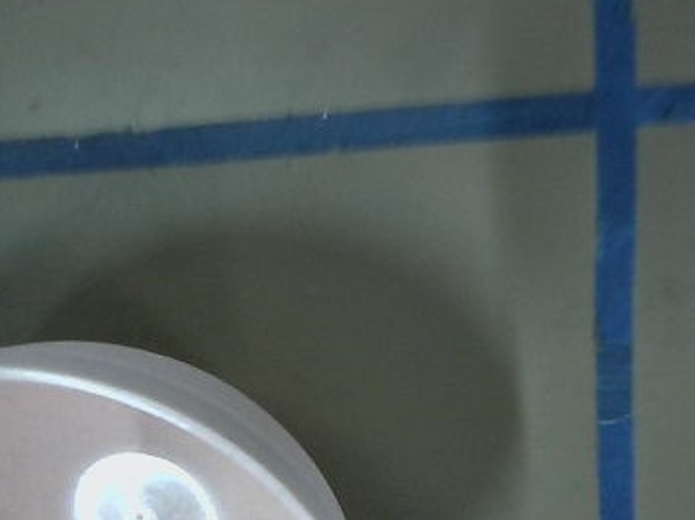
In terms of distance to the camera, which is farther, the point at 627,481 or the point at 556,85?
the point at 627,481

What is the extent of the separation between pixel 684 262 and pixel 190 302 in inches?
5.11

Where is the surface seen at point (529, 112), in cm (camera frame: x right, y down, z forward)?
(4.5, -3.6, 22.1)

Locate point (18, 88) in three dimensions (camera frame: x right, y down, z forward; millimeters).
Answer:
(-82, -43, 234)

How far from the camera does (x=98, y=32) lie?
8.98 inches

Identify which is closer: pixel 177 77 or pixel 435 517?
pixel 177 77

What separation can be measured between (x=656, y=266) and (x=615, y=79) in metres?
0.05

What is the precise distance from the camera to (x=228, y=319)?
24.5 centimetres

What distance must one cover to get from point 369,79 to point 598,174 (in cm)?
6.2

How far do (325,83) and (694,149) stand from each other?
92mm

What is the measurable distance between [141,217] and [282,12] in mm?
65

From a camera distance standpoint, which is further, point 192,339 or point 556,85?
point 192,339

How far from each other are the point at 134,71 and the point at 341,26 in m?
0.05

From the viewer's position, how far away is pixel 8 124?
23.7 centimetres

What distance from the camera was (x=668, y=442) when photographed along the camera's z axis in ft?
0.79

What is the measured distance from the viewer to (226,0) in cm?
22.2

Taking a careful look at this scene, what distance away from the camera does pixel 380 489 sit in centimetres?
25.4

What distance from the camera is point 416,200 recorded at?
23.1 cm

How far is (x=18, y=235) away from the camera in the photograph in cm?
24.5

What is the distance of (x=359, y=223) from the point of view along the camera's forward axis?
0.23m

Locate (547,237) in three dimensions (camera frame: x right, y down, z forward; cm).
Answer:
(5.1, -0.6, 22.9)
